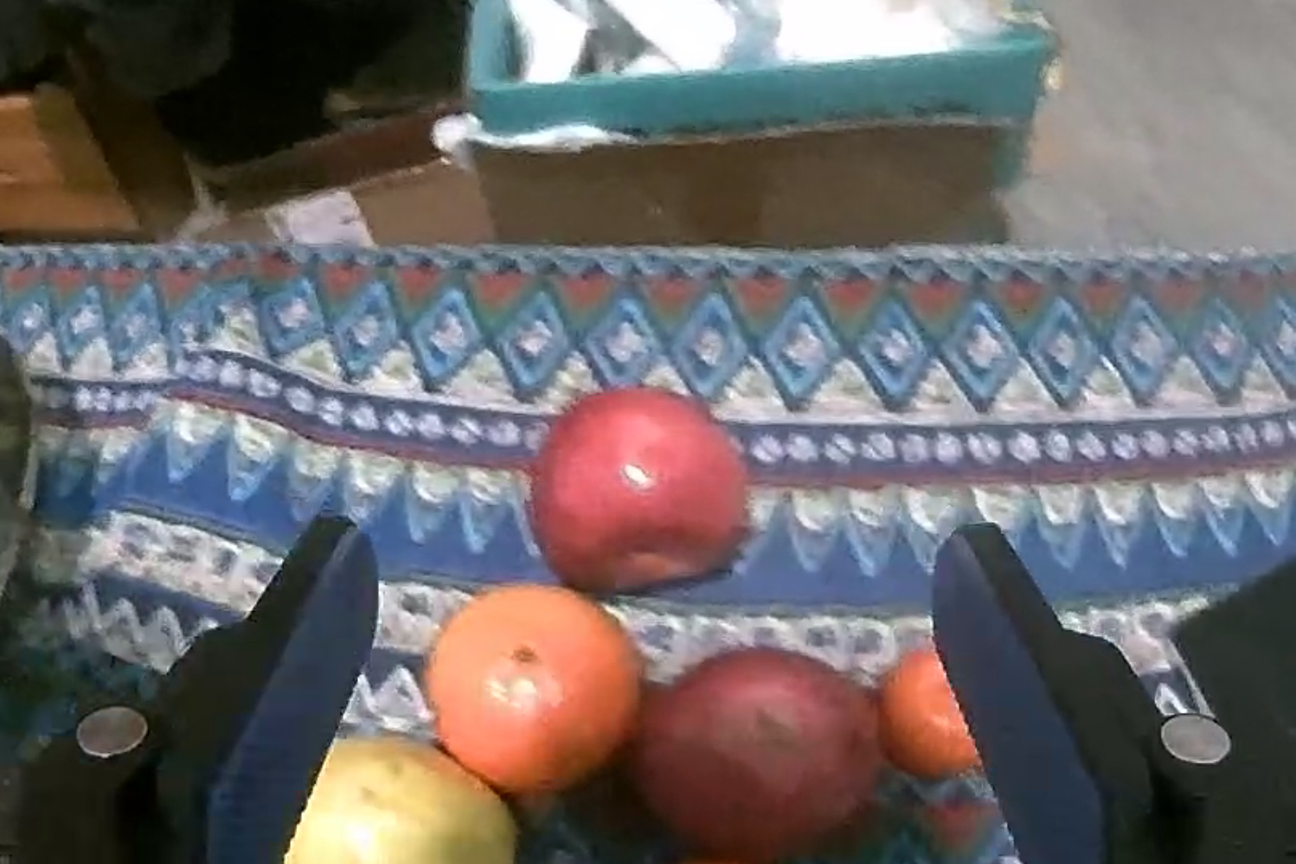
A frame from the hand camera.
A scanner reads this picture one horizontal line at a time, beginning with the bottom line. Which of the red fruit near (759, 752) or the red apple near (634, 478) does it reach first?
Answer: the red fruit
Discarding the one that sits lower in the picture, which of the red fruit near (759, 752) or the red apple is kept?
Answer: the red apple
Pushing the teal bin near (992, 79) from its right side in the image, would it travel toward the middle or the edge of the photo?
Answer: the middle
